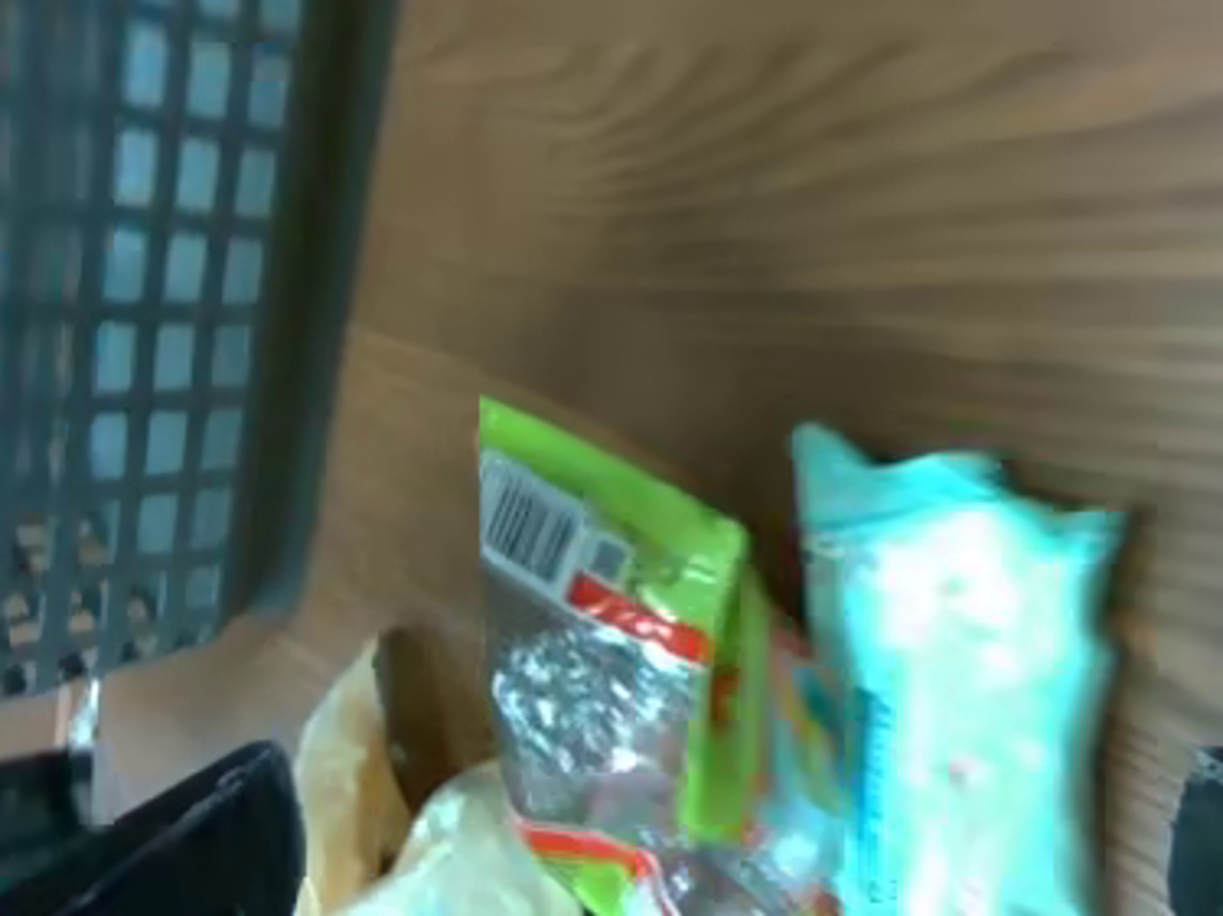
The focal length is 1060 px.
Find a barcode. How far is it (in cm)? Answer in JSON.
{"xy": [526, 513], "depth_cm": 25.4}
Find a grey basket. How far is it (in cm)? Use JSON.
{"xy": [47, 30], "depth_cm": 34.4}
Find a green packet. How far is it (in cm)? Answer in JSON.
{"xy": [657, 692], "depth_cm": 23.7}
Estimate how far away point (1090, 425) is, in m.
0.230
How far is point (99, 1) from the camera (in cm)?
35.3
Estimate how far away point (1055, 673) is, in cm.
20.5
